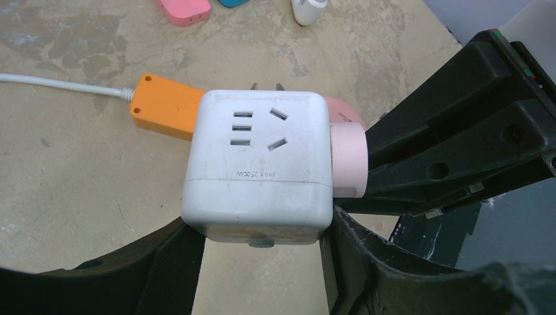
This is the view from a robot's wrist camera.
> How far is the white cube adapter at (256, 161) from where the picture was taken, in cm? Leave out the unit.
10
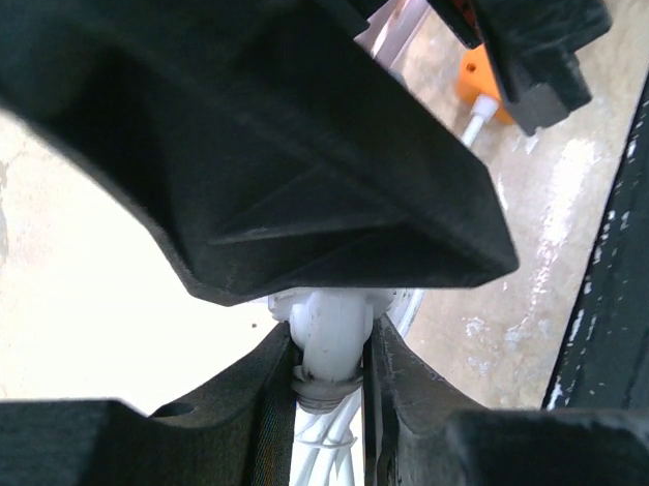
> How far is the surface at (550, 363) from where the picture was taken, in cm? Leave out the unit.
26
